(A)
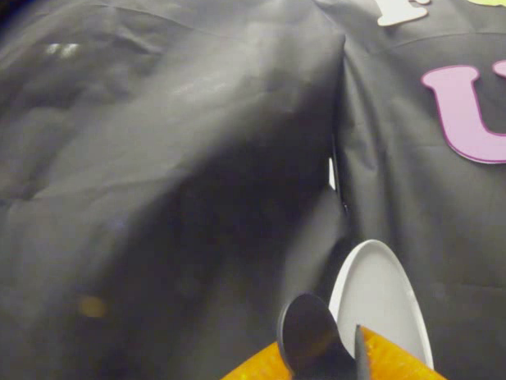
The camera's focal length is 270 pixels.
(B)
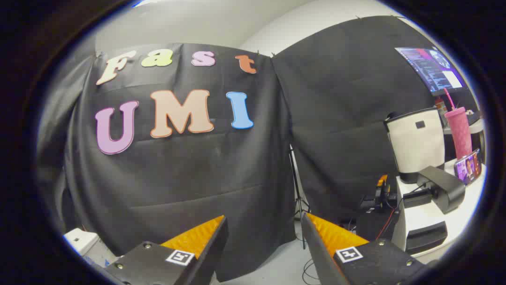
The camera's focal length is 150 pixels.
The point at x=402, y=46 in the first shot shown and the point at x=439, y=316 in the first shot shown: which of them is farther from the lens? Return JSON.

{"value": "point at x=402, y=46 in the first shot shown"}

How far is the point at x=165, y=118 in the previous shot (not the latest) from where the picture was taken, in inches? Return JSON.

{"value_in": 13}

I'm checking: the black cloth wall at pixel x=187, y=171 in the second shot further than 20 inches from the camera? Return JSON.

{"value": true}

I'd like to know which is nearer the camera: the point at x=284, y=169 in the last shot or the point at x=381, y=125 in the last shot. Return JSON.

{"value": "point at x=381, y=125 in the last shot"}

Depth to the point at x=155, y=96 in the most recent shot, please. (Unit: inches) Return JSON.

{"value_in": 30}

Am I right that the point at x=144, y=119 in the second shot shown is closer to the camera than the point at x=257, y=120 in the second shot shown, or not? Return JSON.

{"value": true}

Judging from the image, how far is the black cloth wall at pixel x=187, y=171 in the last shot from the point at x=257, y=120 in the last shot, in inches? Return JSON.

{"value_in": 24}

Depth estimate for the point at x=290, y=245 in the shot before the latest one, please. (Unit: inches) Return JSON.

{"value_in": 17}

